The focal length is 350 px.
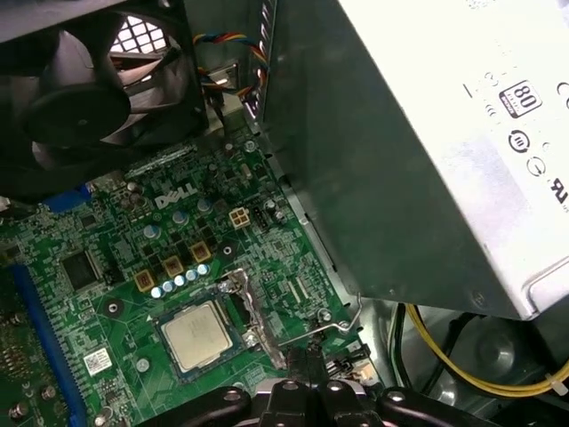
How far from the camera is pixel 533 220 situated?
0.305 ft

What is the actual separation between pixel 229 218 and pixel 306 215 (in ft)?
0.17

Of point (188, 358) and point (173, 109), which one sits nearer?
point (173, 109)

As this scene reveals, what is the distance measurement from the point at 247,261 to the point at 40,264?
0.404 feet

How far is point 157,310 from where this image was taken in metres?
0.21

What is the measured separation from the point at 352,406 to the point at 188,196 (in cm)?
16.5

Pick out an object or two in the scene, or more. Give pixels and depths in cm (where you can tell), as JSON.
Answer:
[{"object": "black fan", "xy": [81, 99], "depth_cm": 11.9}, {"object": "white label", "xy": [498, 124], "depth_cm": 9.7}, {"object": "thin wire socket lever", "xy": [337, 326]}]

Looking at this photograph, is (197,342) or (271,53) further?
(197,342)

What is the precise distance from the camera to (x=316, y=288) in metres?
0.23

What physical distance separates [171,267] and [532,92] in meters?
0.19

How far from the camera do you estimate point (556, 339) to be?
223mm

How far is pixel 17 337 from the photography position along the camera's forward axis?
0.571ft

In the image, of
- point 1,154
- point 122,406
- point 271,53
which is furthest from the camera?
point 122,406

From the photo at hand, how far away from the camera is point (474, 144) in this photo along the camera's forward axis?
95 mm

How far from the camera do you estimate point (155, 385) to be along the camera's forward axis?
203 millimetres

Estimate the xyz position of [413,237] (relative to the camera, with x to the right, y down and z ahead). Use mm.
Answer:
(44, 7, 121)

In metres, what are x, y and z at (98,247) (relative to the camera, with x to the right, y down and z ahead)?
(-0.114, 0.018, 0.213)

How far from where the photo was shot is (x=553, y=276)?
0.09 m
